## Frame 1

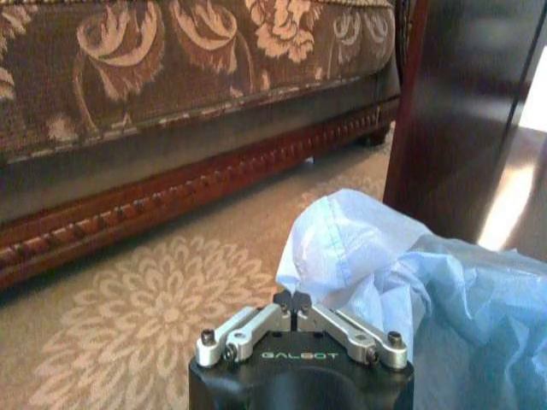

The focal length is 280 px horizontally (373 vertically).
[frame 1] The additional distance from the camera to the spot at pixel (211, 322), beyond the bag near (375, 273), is 341 mm.
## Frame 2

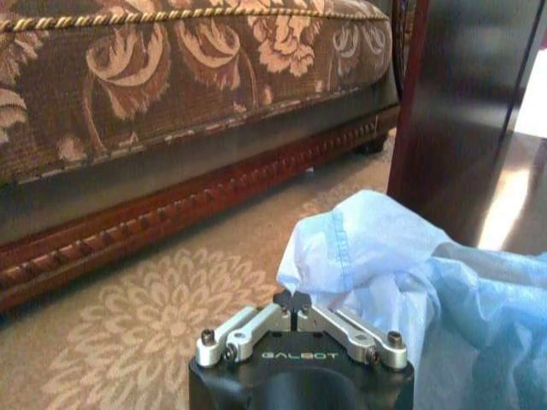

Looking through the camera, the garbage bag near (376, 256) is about 215 mm away.
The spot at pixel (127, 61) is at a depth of 465 mm.
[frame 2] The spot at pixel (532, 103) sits 1320 mm from the camera.
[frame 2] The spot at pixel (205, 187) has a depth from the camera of 706 mm.
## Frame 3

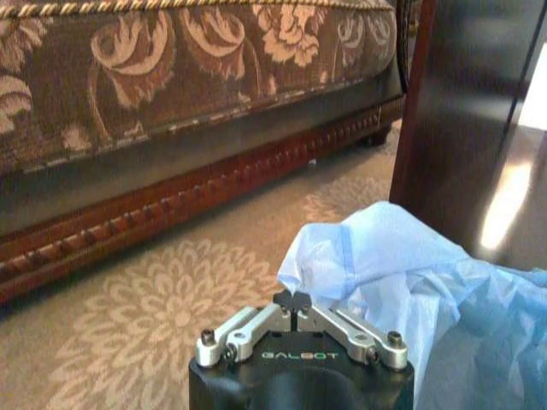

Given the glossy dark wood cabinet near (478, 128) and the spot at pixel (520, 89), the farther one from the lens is the spot at pixel (520, 89).
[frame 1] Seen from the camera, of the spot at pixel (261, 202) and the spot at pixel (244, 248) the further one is the spot at pixel (261, 202).
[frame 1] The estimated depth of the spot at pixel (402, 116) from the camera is 585 mm.
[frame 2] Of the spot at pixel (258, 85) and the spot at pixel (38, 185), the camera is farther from the spot at pixel (258, 85).
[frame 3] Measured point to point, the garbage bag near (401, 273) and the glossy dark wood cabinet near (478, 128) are 909 mm apart.
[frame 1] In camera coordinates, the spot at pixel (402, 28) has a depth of 1109 mm.
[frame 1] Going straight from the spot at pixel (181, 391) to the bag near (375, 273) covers 385 mm.
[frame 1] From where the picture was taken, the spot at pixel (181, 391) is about 455 mm away.
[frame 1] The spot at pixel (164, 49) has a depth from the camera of 499 mm.
